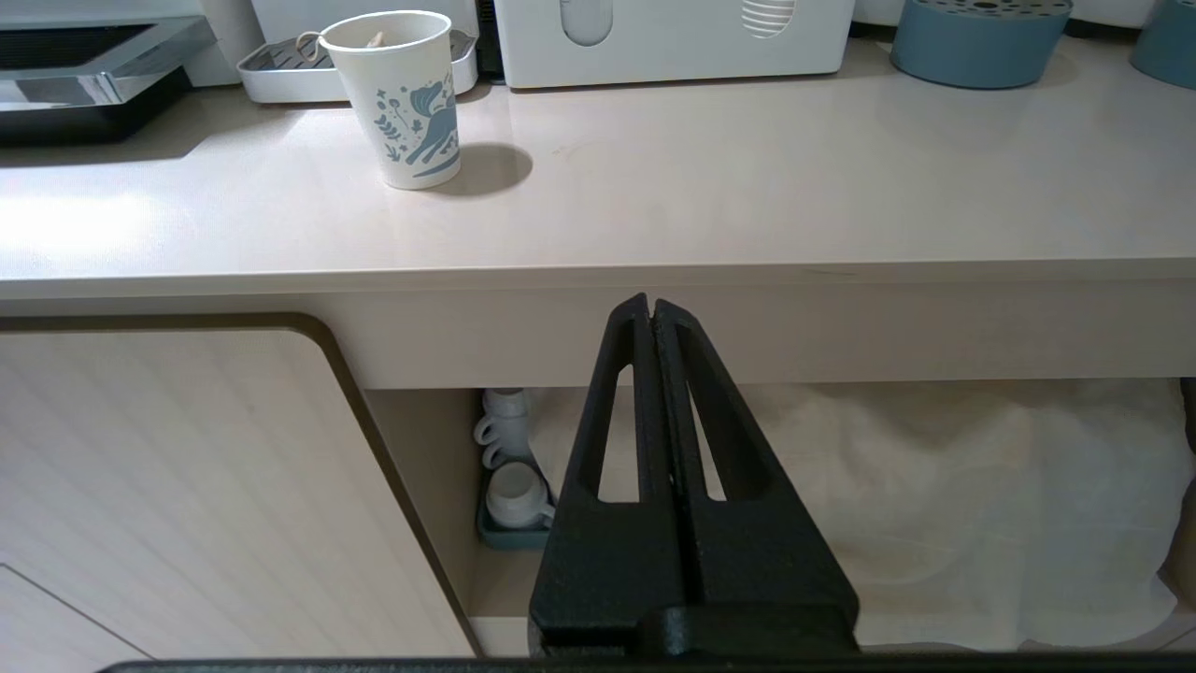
Given that the white cloth near (x=990, y=489) won't move, must the cup go left or right to reach it?
right

Hey, can you tell me if the cup is wider than 20 cm? (Y/N)
N

